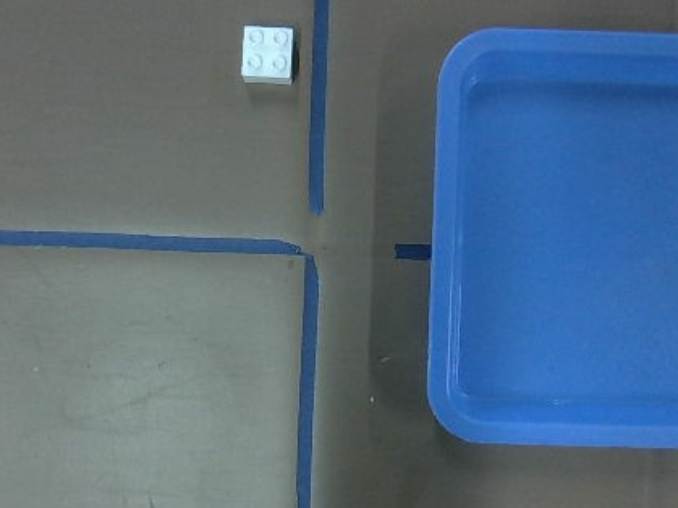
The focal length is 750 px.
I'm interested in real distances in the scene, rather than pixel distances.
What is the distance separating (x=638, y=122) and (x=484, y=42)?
12.4 centimetres

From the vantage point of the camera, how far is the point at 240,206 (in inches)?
20.25

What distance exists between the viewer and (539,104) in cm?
51.6

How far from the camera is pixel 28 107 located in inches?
20.14

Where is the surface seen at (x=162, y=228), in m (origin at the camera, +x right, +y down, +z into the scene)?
(-0.121, -0.017, 0.513)

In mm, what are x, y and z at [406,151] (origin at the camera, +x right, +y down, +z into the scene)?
(46, -70, 517)

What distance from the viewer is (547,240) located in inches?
20.33

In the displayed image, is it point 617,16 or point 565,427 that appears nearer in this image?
point 565,427

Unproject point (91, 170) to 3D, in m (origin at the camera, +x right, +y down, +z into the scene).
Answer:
(-0.170, -0.057, 0.512)

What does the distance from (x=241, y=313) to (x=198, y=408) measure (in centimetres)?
7.3

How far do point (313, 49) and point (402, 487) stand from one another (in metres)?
0.308

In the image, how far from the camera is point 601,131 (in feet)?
1.698

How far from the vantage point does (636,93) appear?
518 mm

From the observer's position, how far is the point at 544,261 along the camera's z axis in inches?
20.33

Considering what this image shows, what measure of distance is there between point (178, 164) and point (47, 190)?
3.61 inches

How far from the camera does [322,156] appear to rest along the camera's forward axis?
51.6 cm

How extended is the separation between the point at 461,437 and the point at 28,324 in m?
0.304

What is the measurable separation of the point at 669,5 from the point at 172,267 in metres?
0.382

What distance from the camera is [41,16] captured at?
1.681 ft
